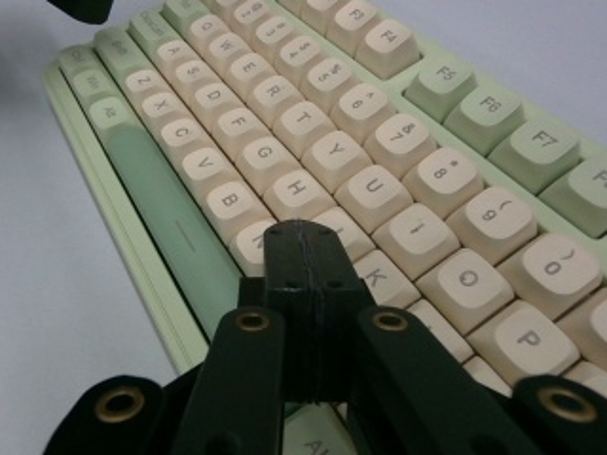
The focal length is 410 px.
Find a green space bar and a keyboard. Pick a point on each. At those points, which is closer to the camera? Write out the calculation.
Green space bar: at (202, 266), depth ≈ 12.2 cm
Keyboard: at (257, 112), depth ≈ 15.7 cm
Compare the depths: 12.2 < 15.7
Answer: green space bar
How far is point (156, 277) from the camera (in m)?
0.128
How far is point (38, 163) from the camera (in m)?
0.193
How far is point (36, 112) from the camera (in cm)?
21.4
